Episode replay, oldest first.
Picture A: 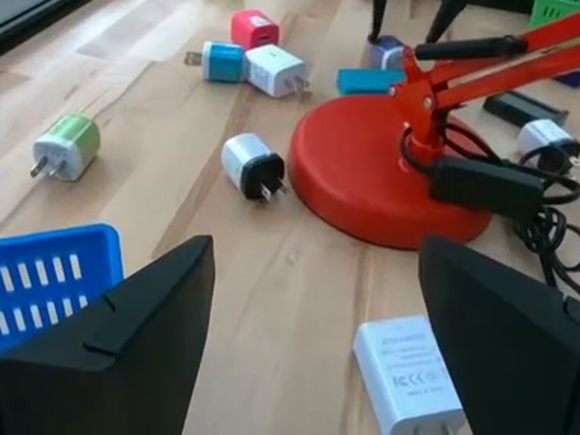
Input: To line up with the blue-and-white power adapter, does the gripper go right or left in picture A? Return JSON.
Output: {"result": "left"}
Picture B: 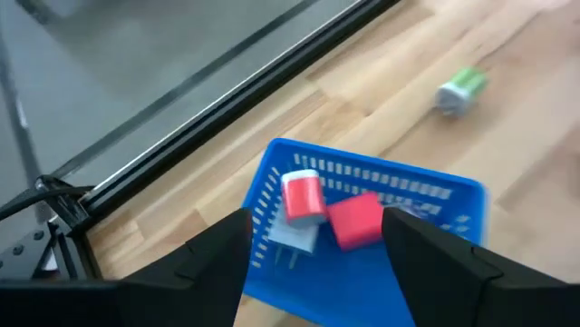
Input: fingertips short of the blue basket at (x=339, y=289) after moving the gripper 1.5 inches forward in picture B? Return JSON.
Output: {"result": true}
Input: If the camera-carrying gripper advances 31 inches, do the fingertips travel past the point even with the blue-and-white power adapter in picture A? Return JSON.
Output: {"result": true}
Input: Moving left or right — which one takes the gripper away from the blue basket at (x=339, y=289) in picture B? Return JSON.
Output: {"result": "left"}
